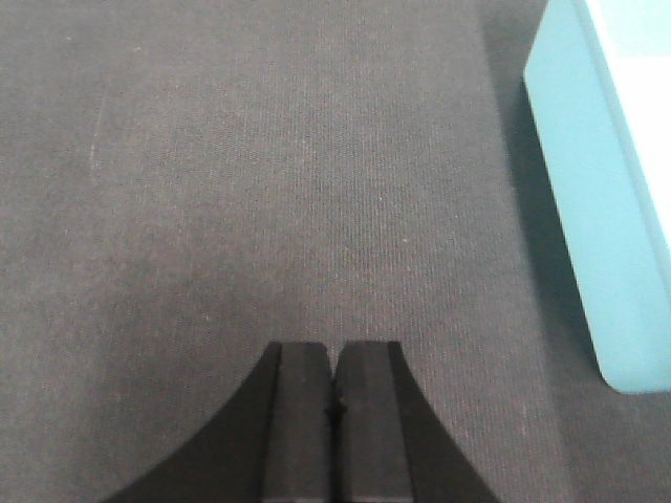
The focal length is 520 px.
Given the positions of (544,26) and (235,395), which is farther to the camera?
(544,26)

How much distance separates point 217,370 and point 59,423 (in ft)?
0.278

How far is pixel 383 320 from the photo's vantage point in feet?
0.962

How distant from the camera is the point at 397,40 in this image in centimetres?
38.2

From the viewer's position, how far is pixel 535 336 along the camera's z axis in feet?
0.950

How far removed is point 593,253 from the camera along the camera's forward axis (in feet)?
0.915

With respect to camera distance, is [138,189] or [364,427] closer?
[364,427]

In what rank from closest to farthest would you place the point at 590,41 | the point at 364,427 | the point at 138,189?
1. the point at 364,427
2. the point at 590,41
3. the point at 138,189

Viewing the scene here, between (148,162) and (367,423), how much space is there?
0.971ft

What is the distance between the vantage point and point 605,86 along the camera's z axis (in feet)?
0.836

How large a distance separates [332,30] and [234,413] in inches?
13.85

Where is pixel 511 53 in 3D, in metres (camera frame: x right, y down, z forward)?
(0.138, -0.127, 0.376)

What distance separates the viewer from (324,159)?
0.339 m

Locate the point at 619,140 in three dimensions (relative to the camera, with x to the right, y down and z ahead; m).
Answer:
(0.142, -0.042, 0.247)

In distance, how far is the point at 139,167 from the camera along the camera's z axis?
0.339m

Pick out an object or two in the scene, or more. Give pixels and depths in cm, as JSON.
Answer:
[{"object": "blue bin", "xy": [587, 210], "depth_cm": 28.3}, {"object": "conveyor start", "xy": [263, 189], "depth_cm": 33.1}]

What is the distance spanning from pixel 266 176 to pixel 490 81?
0.565 feet

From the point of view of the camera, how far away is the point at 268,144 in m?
0.345
